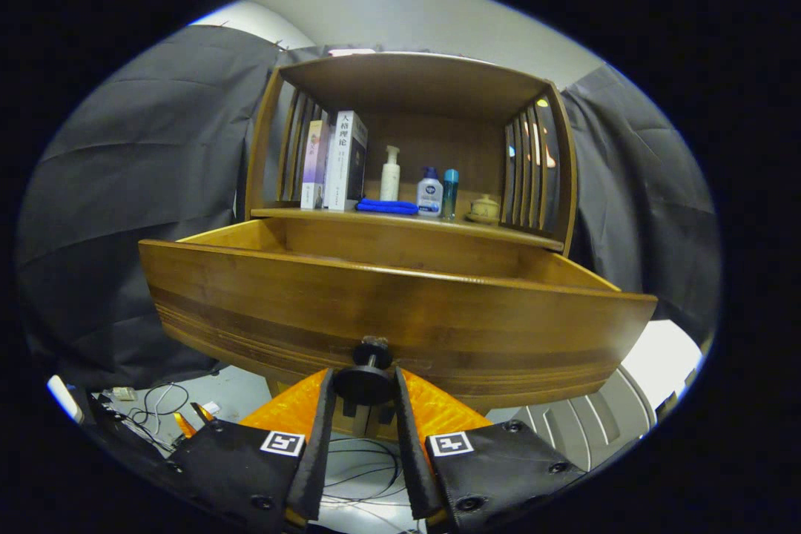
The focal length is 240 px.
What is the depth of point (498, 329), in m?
0.143
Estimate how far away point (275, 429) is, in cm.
7.5
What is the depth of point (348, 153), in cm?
44.8
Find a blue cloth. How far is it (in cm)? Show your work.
Position in the image: (389, 206)
Edges: (357, 204), (417, 209)
Size in the image = √((417 − 357)² + (209 − 204)²) = 60 px
Physical size ≈ 13.5 cm
Distance from the camera = focal length × physical size / size in the image = 240 × 13.5 / 60 = 54.0 cm
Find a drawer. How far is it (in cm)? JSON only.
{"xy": [500, 321], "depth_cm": 14.0}
